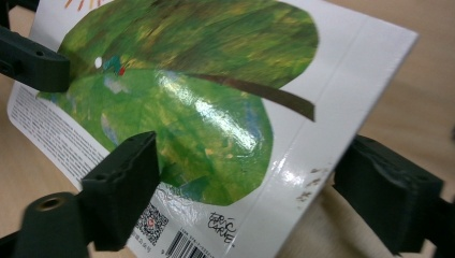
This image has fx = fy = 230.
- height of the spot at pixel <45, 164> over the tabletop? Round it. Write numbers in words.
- Zero centimetres.
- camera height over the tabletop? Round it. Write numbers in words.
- Twelve centimetres.
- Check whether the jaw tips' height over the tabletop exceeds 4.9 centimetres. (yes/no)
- No.
